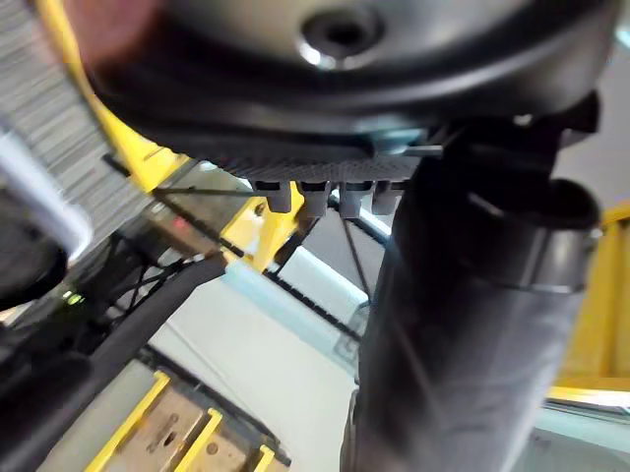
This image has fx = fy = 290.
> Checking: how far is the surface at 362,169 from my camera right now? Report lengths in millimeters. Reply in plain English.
In this image, the depth of the surface at 362,169 is roughly 72 mm.
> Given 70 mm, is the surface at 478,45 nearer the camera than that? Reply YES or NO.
YES.
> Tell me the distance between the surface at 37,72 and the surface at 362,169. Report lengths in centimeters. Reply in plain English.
The distance of the surface at 37,72 from the surface at 362,169 is about 118.9 cm.
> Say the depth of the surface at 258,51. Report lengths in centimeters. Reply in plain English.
In camera coordinates, the surface at 258,51 has a depth of 4.1 cm.
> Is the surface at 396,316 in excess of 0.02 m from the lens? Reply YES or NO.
YES.
